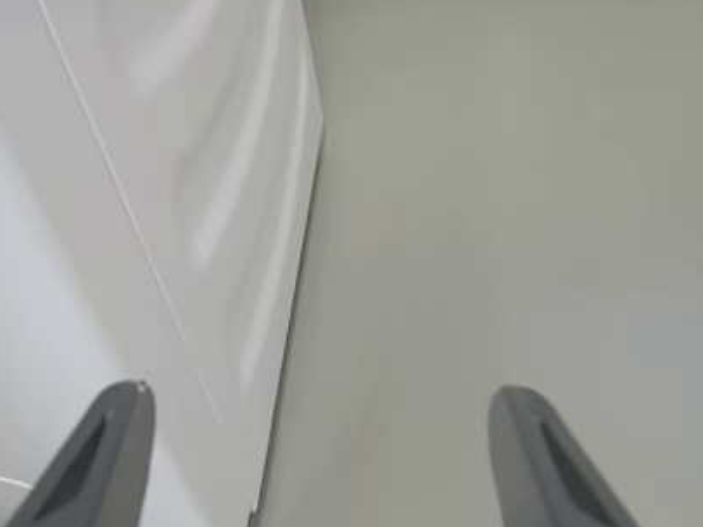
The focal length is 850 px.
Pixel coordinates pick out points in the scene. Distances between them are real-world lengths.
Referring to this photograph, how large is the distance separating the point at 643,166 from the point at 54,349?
0.47 meters

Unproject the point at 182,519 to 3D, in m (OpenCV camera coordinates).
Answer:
(-0.075, 0.114, 0.378)

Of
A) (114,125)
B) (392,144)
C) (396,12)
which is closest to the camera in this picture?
(114,125)

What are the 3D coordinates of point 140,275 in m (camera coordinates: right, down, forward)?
(-0.080, 0.005, 0.321)

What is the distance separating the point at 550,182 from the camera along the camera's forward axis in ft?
2.08

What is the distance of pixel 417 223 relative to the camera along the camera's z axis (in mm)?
621

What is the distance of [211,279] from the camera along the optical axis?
1.326 feet

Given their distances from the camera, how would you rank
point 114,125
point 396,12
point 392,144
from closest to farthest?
1. point 114,125
2. point 392,144
3. point 396,12

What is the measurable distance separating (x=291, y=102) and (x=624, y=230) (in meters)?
0.24

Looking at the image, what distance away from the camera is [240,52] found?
471 millimetres

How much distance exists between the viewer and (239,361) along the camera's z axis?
0.44m

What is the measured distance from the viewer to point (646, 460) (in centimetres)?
45.7

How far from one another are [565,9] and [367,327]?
0.41m

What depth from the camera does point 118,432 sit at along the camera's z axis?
0.298 feet

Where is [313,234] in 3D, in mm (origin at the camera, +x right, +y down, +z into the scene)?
(-28, -21, 632)

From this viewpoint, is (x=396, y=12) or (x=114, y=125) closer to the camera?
(x=114, y=125)

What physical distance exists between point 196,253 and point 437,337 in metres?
0.21

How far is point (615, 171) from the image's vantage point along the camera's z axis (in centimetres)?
62.8

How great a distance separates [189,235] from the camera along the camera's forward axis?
14.86 inches

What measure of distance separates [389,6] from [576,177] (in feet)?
1.08

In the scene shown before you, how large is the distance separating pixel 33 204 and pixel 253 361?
8.97 inches

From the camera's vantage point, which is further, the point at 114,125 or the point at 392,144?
the point at 392,144
